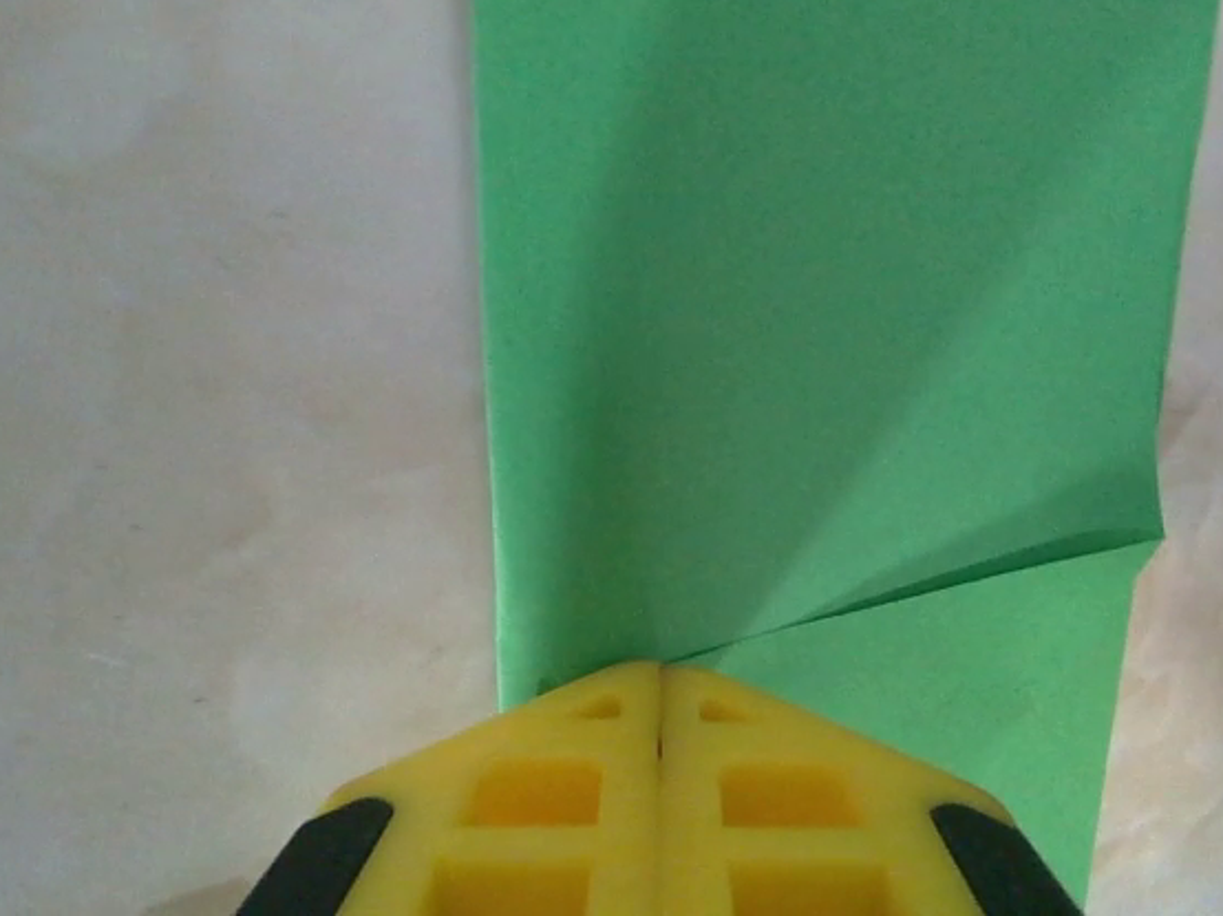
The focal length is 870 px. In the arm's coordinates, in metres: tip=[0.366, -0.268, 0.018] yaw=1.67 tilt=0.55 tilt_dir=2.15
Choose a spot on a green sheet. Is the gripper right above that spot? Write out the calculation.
Green sheet: at (837, 131)
Going straight down, the gripper lands at: (652, 701)
Offset right in the image ≈ 0.021 m
Offset up in the image ≈ 0.060 m
Image right, in the arm's axes = (cos(yaw), sin(yaw)) = (cos(1.67), sin(1.67)) = (-0.099, 0.995)
Image up, in the arm's axes = (-sin(yaw), cos(yaw)) = (-0.995, -0.099)
Move = offset right * image right + offset up * image up = 0.021 * (-0.099, 0.995) + 0.060 * (-0.995, -0.099) = (-0.062, 0.015) m
Target = tip + move = (0.366, -0.268) + (-0.062, 0.015) = (0.304, -0.253) m
Length of the move = sqrt((-0.062)^2 + 0.015^2) = 0.064 m
Lined up (within 0.02 m)? 0.064 >= 0.02, so no
